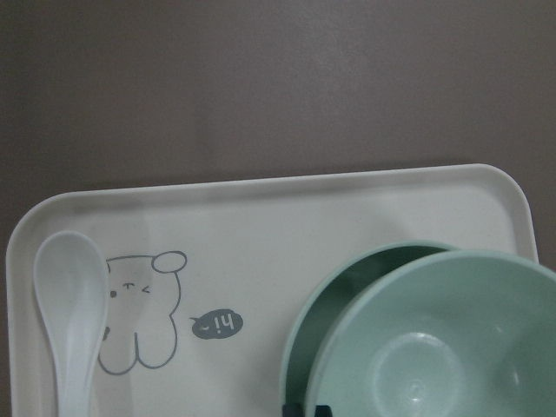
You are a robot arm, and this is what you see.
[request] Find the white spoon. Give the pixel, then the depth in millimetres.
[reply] (70,295), 209 mm
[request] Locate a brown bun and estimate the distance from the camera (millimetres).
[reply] Can't see any brown bun.
